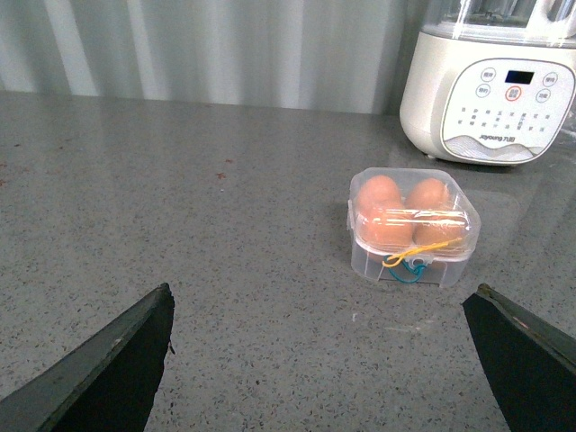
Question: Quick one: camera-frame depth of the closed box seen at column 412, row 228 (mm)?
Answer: 285 mm

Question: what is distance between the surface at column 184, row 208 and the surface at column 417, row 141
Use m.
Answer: 0.356 m

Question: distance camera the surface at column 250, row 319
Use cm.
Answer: 26.1 cm

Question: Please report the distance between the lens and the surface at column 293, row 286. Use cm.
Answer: 29.1 cm

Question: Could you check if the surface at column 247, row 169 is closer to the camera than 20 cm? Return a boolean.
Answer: false

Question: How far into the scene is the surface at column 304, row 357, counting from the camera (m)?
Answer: 0.235 m

